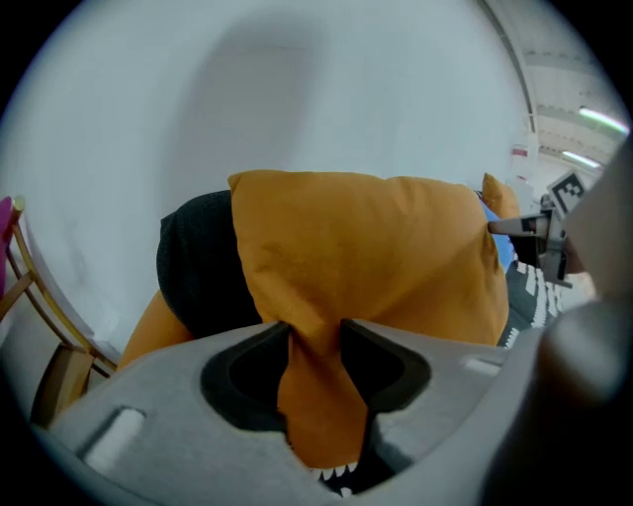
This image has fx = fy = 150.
(1) I need the actual distance from pixel x=307, y=156 to pixel x=330, y=117, not the on-screen one. [m] A rough figure will do. Use a full sentence.
Solution: Between pixel x=307, y=156 and pixel x=330, y=117, the distance is 0.10 meters.
(2) Give me the range from the camera to pixel x=356, y=159. [m] A rough figure will do. Use a full sentence.
Solution: Relative to the camera, pixel x=356, y=159 sits at a depth of 0.29 meters.
(3) Report the point-to-point distance between pixel x=266, y=138 and pixel x=356, y=159. [m] A rough figure will do. Use a full sentence.
Solution: The vector from pixel x=266, y=138 to pixel x=356, y=159 has a length of 0.19 meters.
(4) how far is pixel x=222, y=148 from pixel x=345, y=118 in real life
[m] A rough figure will do. Use a full sentence.
Solution: The real-world distance between pixel x=345, y=118 and pixel x=222, y=148 is approximately 0.24 meters.
(5) What's the camera's distance to pixel x=330, y=117, in m? A rough figure will do. Use a full sentence.
Solution: As far as I can tell, pixel x=330, y=117 is 0.23 meters from the camera.
(6) From the camera, how far is pixel x=345, y=118, in m? A rough figure will do. Use a full sentence.
Solution: The depth of pixel x=345, y=118 is 0.24 meters.
